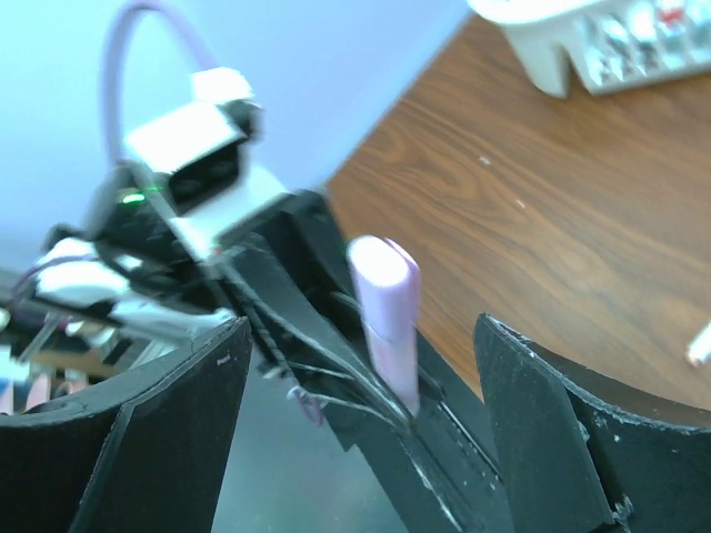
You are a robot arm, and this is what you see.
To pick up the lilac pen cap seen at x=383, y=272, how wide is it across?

Roughly 0.9 in.

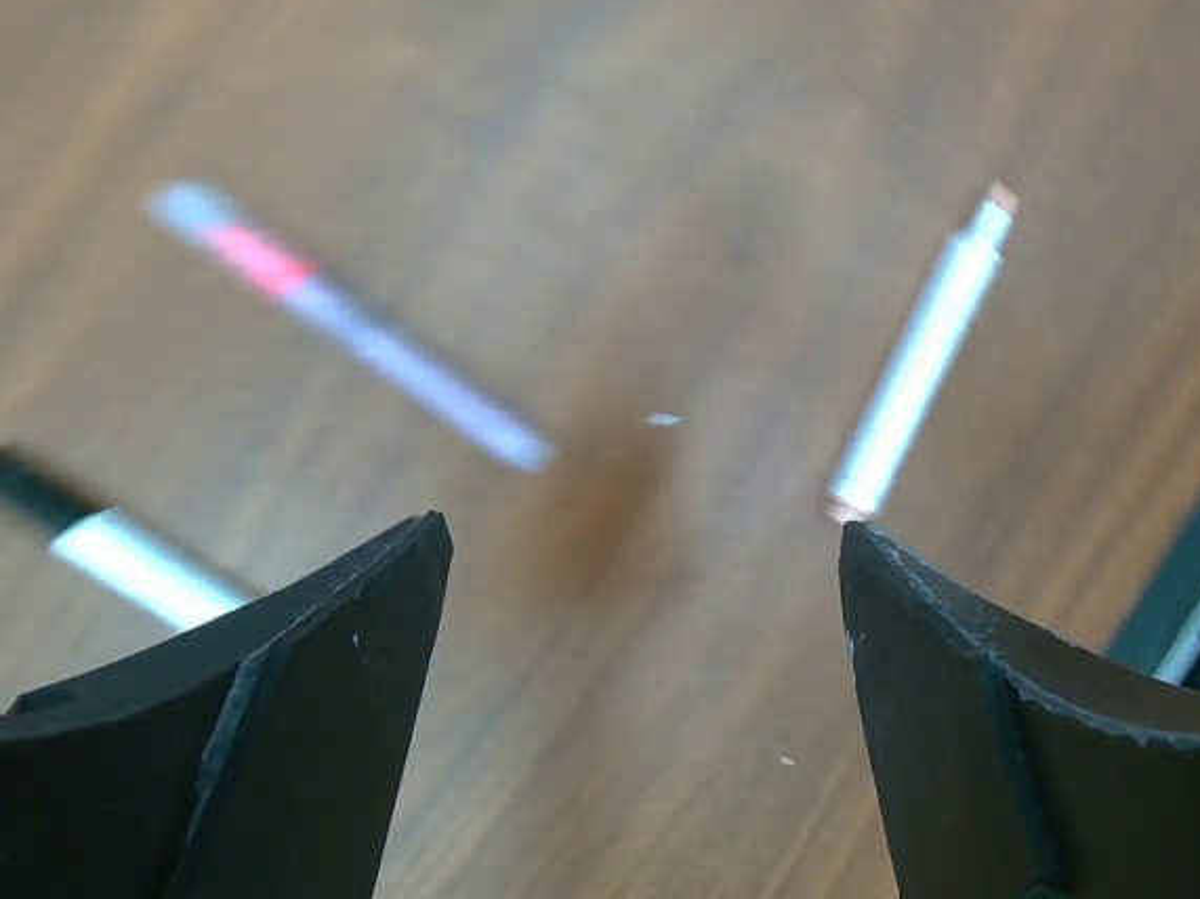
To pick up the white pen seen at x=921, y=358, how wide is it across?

Roughly 0.7 in.

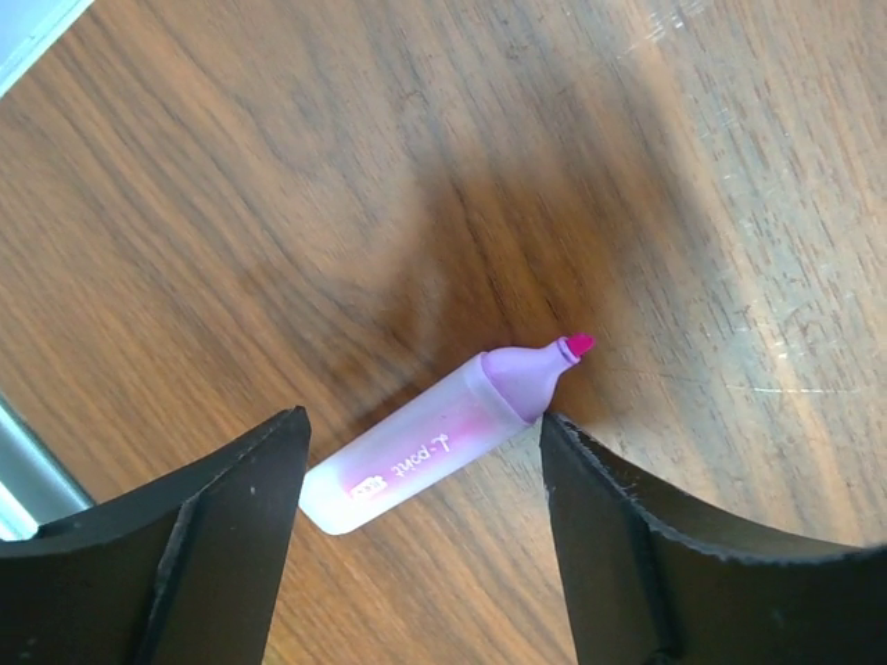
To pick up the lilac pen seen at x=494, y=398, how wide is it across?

Roughly 0.9 in.

